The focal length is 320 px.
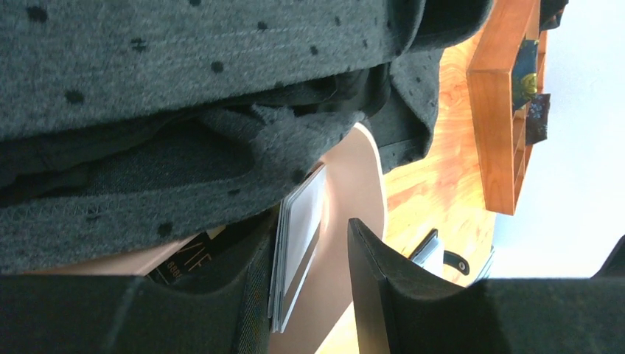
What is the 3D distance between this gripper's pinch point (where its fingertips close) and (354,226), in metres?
0.025

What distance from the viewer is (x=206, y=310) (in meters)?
0.050

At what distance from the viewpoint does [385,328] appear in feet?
0.235

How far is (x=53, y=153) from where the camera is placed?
8.6 centimetres

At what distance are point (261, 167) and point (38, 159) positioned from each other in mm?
59

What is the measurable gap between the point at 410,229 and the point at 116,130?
11.71 inches

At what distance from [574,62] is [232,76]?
804 mm

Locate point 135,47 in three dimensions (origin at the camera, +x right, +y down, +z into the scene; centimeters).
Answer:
(-5.3, -3.9, 9.3)

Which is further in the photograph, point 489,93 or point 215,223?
point 489,93

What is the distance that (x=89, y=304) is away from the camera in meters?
0.032

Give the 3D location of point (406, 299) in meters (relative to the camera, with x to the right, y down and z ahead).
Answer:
(0.015, 0.021, 0.056)

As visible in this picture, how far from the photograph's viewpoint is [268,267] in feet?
0.368

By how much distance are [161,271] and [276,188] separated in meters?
0.058

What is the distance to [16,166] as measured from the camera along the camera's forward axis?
0.080 m

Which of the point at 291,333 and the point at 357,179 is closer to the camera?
the point at 291,333

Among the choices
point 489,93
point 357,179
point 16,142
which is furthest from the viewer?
point 489,93

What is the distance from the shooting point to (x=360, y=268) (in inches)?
4.23

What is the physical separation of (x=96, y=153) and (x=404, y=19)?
0.573 feet

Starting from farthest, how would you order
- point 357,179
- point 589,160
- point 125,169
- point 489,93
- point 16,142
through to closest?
point 589,160
point 489,93
point 357,179
point 125,169
point 16,142

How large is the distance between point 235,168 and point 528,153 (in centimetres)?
68.1

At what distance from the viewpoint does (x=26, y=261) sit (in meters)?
0.076

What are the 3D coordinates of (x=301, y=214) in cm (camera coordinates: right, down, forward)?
(-0.7, 1.5, 14.4)

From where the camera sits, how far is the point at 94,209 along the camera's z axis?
0.090 meters

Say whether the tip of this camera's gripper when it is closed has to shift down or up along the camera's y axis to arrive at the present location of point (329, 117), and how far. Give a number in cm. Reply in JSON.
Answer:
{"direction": "up", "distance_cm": 4.3}

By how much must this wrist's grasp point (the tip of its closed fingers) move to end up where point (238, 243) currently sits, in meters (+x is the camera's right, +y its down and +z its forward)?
(-0.026, 0.002, -0.044)

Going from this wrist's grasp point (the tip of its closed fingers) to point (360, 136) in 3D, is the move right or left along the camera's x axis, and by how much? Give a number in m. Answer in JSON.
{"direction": "right", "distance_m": 0.020}

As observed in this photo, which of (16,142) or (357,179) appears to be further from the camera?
(357,179)
